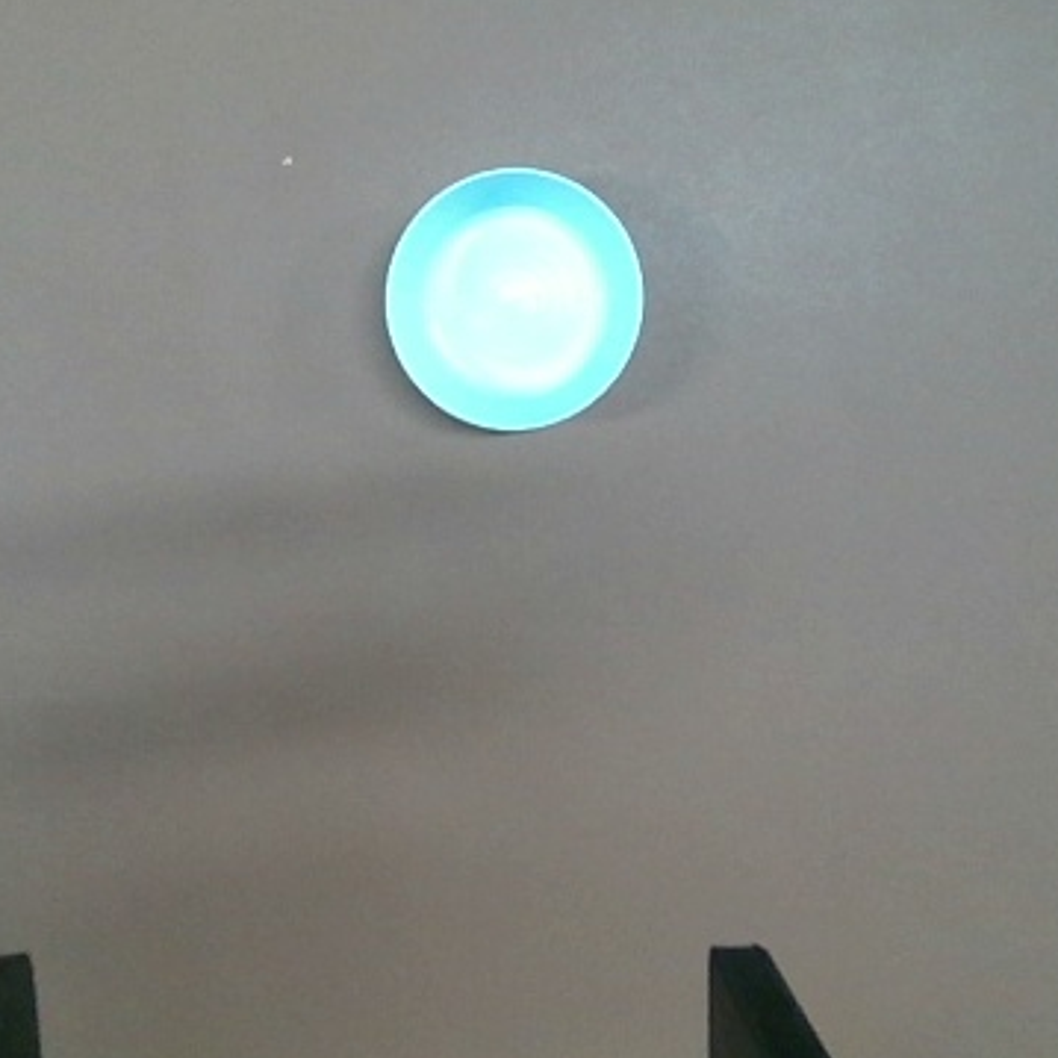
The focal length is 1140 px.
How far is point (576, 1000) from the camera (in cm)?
64.8
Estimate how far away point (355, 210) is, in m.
0.573
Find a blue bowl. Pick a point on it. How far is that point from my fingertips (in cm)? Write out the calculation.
Where the fingertips would meet: pixel (374, 968), depth ~ 16.4 cm
Blue bowl: pixel (517, 284), depth ~ 56.8 cm
Forward = object depth - fingertip depth = 56.8 - 16.4 = 40.4 cm
Right of the fingertips ~ 4.4 cm
Down from the fingertips ~ -19.3 cm
Straight-line distance = sqrt(forward**2 + right**2 + down**2) = sqrt(40.4**2 + 4.4**2 + (-19.3)**2) = 45.0 cm
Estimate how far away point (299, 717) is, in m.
0.627
